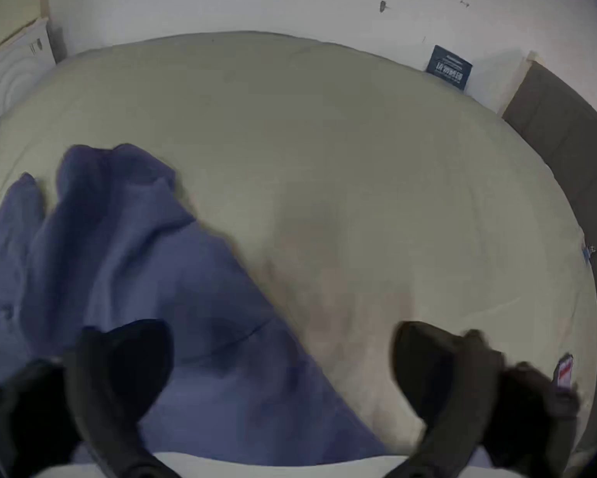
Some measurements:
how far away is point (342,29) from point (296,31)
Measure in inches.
6.3 in
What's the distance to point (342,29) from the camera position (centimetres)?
49.4 cm
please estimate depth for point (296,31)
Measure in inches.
20.4 in
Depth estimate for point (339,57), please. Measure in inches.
15.9 in
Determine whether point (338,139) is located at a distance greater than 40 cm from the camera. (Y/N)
N
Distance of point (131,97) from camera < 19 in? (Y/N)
Y
